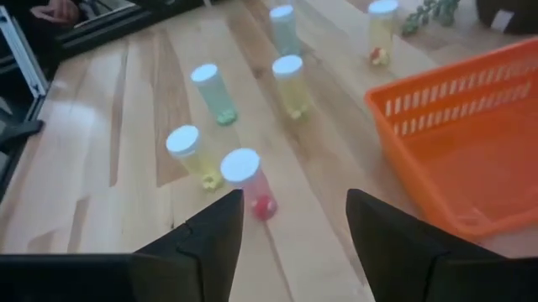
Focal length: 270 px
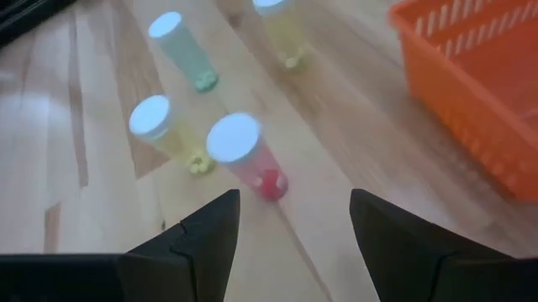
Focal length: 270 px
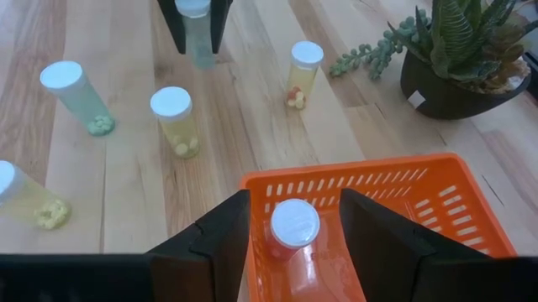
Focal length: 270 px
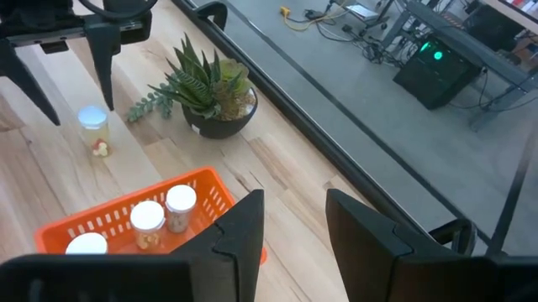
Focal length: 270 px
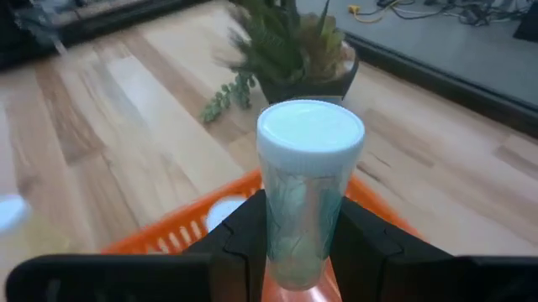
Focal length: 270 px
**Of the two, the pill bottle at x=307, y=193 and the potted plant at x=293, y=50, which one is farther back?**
The potted plant

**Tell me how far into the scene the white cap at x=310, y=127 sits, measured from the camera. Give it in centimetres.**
7.6 cm

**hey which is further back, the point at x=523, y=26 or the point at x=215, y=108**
The point at x=523, y=26

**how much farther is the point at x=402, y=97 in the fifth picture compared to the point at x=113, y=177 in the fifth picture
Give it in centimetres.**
5.1 cm

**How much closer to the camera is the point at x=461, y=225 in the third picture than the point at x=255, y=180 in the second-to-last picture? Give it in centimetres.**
18.5 cm

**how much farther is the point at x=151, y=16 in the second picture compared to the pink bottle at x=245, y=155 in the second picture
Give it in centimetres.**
21.5 cm

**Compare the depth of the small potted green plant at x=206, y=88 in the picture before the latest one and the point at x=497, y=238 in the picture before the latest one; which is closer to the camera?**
The small potted green plant at x=206, y=88 in the picture before the latest one

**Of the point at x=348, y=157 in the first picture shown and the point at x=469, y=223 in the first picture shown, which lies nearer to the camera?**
The point at x=469, y=223 in the first picture shown

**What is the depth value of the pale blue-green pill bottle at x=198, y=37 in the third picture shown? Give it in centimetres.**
21.5 cm

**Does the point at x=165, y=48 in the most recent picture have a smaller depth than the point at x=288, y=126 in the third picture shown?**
No

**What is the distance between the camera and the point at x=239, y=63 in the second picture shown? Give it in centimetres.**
24.1 cm

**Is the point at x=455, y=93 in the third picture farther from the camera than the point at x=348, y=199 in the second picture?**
Yes

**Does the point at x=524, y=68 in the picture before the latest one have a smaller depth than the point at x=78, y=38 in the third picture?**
No

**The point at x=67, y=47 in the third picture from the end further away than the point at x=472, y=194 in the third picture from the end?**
Yes

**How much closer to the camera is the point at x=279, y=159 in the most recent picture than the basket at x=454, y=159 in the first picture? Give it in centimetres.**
13.4 cm

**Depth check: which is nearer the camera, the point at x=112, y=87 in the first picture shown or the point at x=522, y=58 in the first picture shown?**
The point at x=522, y=58 in the first picture shown

